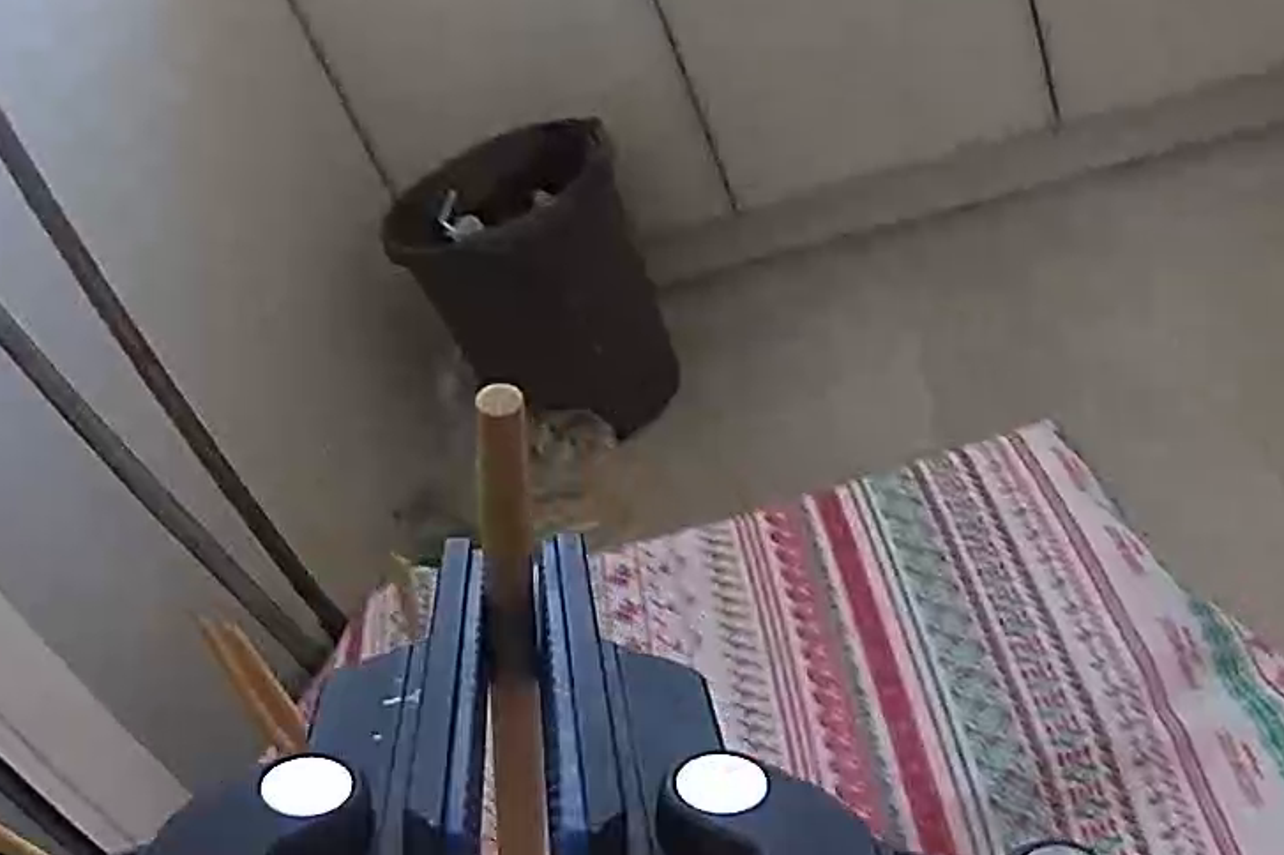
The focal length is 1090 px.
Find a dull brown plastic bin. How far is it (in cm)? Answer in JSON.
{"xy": [543, 274], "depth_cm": 104.4}
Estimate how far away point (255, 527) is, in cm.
84.3
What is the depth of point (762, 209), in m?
1.27
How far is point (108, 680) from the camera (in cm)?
73.8
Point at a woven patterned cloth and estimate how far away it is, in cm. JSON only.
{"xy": [975, 680], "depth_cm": 45.1}
